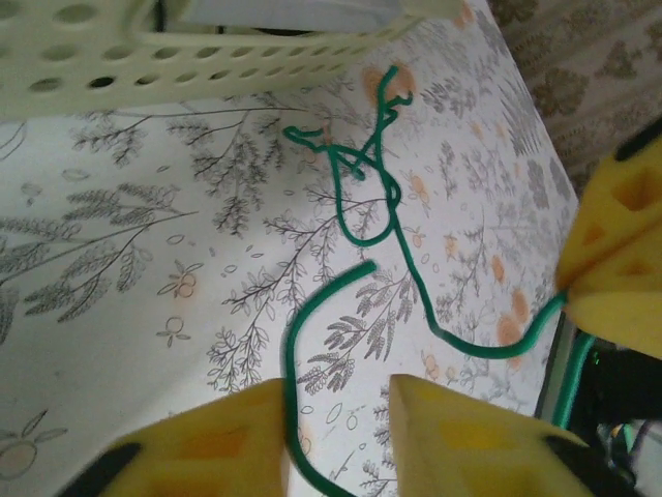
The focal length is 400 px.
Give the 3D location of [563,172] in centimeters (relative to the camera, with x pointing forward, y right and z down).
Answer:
(53.7, 30.7, -10.3)

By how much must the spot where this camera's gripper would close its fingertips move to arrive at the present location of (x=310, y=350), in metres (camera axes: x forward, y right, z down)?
(0.079, -0.012, 0.009)

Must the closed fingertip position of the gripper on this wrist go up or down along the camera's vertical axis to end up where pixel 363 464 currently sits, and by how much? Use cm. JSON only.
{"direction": "down", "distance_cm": 6.0}

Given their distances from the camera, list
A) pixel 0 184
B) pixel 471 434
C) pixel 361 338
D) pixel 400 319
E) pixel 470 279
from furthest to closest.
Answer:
1. pixel 470 279
2. pixel 400 319
3. pixel 361 338
4. pixel 0 184
5. pixel 471 434

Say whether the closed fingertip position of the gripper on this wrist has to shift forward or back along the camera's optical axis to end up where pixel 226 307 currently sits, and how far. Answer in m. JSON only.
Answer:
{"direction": "forward", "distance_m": 0.058}

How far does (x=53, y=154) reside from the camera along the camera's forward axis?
0.125 metres

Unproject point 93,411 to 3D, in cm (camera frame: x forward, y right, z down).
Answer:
(11.5, -6.9, 4.7)

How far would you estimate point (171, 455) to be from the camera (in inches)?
2.44

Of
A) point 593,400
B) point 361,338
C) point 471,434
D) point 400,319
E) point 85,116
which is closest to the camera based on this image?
point 471,434

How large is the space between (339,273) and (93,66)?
0.128 m

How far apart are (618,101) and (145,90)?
58.4 centimetres

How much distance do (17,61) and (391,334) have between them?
7.11 inches

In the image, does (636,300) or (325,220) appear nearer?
(636,300)

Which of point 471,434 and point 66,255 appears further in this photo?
point 66,255

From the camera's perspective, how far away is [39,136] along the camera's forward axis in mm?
124

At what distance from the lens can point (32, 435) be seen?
0.342 ft

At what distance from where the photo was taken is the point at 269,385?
0.277ft

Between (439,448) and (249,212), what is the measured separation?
12.9cm

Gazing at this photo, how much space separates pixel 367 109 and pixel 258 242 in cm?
13.1

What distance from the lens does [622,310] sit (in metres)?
0.086

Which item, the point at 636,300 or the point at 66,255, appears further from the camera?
the point at 66,255

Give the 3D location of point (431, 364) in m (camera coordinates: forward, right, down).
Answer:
(0.227, 0.055, 0.065)

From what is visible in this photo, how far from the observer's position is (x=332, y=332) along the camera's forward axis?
0.184 meters

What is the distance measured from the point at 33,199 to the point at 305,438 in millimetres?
126

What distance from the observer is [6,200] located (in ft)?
0.374

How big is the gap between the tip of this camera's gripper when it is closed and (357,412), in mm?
96

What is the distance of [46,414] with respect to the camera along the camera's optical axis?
10.7 cm
